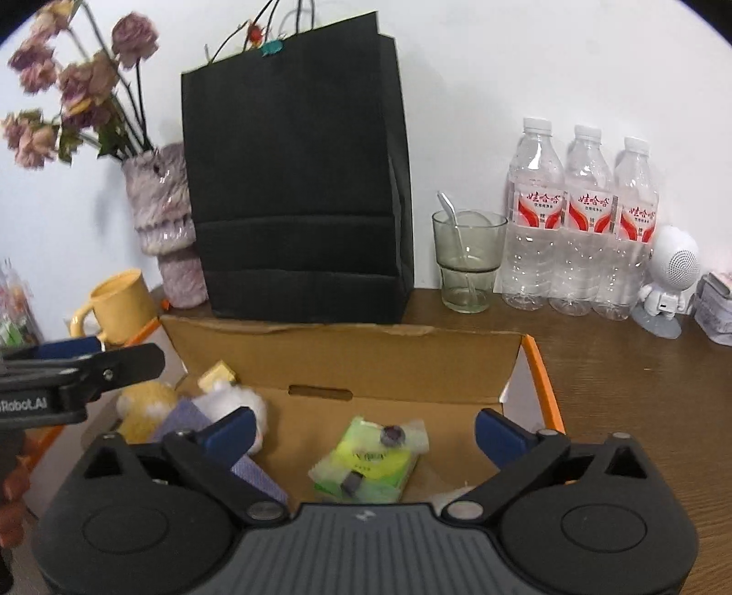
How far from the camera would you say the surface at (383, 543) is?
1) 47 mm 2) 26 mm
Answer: 1
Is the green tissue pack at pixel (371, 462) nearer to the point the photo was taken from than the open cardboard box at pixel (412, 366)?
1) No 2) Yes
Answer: 2
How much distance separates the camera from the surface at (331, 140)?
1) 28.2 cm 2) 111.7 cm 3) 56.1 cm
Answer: 1
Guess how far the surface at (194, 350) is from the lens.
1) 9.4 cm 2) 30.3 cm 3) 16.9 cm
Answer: 2
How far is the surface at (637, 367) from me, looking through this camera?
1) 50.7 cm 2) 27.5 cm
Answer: 2
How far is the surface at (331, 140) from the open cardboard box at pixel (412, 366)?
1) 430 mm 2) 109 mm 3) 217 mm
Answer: 3
